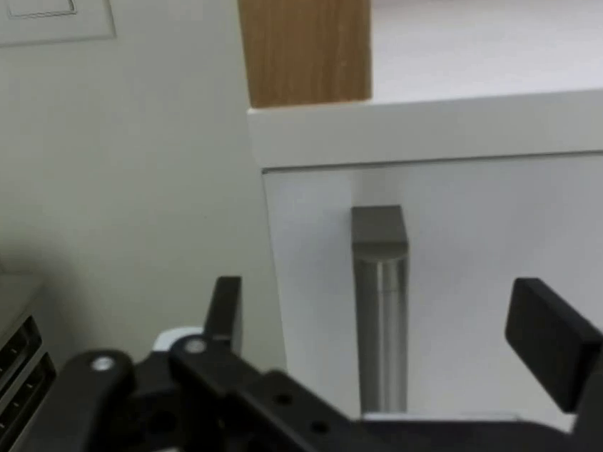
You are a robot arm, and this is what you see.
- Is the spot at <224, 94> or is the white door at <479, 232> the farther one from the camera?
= spot at <224, 94>
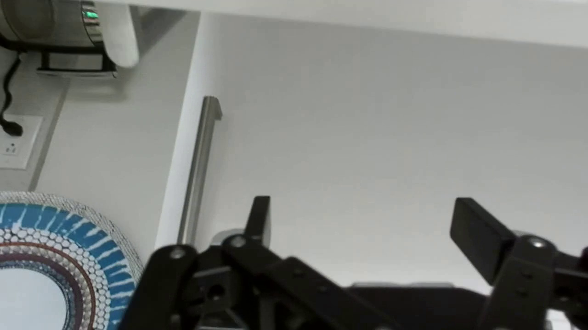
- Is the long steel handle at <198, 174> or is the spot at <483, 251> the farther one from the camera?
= long steel handle at <198, 174>
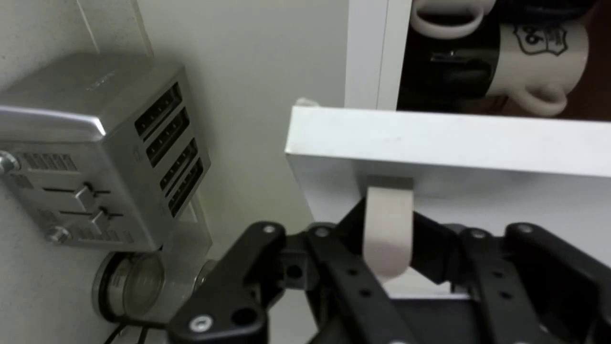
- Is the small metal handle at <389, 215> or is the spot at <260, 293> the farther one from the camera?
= small metal handle at <389, 215>
